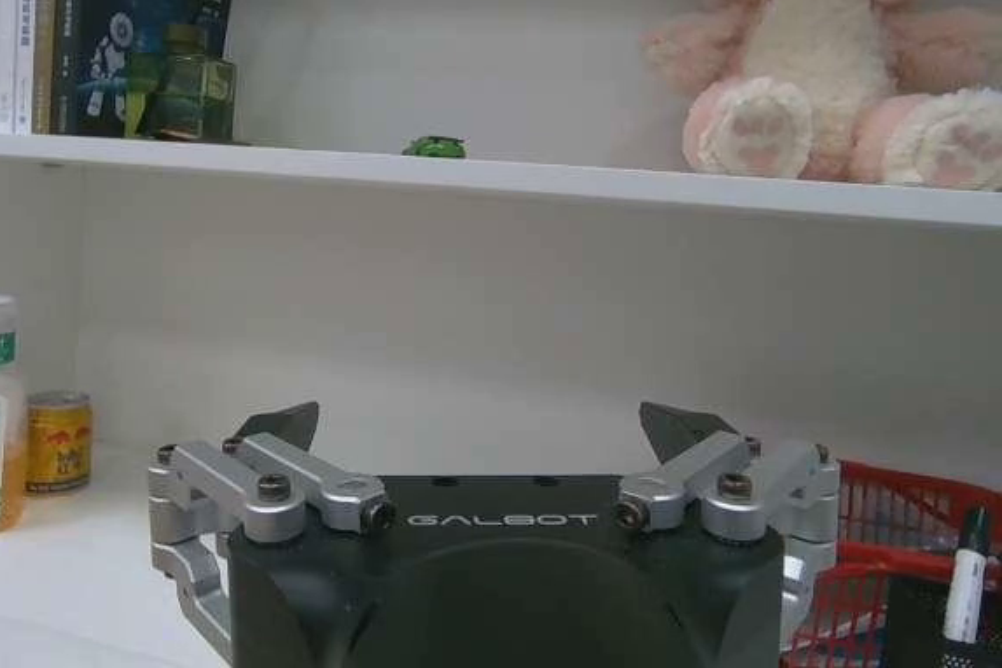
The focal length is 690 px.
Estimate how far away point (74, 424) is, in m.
0.666
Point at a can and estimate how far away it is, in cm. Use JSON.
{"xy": [60, 450], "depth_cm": 65.9}
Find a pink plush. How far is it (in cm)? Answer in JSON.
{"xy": [810, 65], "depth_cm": 47.1}
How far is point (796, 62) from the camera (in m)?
0.475
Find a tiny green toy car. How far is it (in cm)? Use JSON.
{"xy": [436, 144], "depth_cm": 53.2}
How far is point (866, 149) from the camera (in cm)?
43.8
